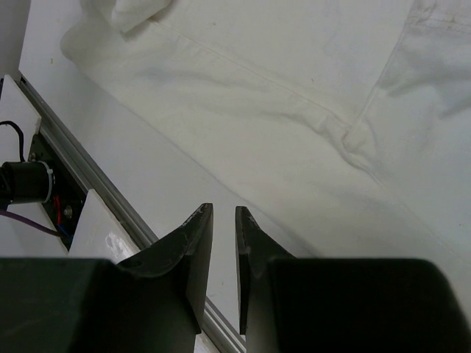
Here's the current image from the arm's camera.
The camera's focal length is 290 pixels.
How far past the fingertips, in the pointing direction, is the cloth @ (324, 109)? Reply in plain English.
86 mm.
